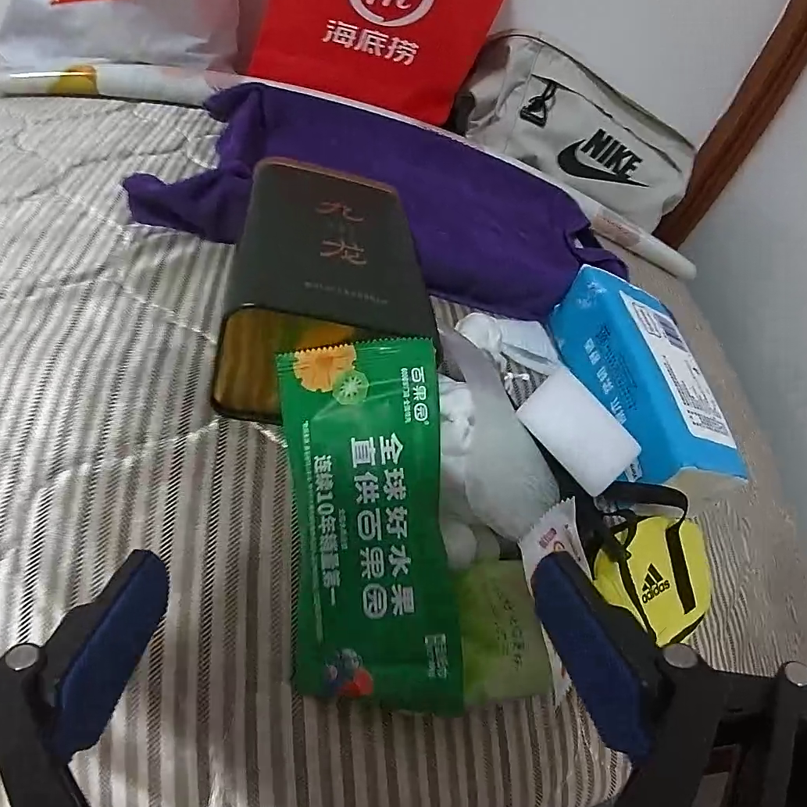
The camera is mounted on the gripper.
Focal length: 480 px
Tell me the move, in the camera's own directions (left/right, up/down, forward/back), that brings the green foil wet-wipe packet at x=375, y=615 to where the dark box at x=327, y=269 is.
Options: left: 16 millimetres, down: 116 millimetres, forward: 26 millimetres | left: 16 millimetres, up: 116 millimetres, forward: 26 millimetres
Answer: left: 16 millimetres, up: 116 millimetres, forward: 26 millimetres
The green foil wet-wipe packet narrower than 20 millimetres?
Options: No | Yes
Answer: No
